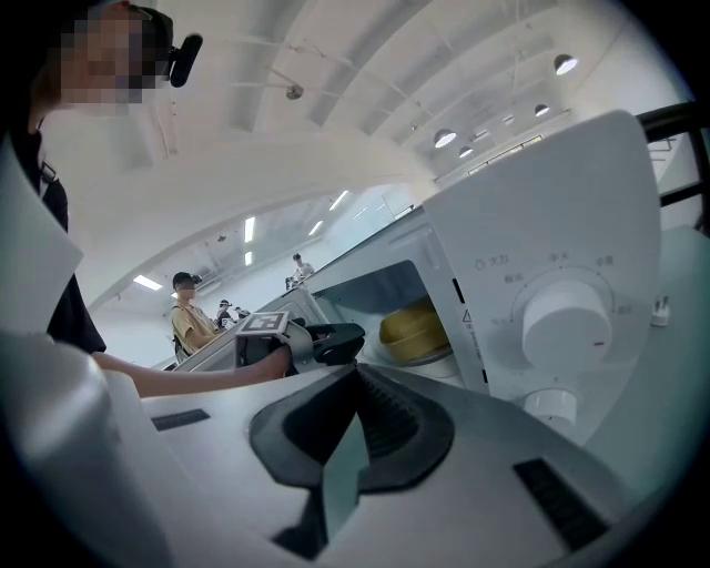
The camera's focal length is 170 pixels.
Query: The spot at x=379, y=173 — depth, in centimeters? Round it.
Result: The spot at x=379, y=173 lies at roughly 334 centimeters from the camera.
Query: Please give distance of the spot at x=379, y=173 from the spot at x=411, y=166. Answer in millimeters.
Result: The vector from the spot at x=379, y=173 to the spot at x=411, y=166 has a length of 1607 millimeters.
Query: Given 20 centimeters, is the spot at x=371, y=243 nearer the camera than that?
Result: yes
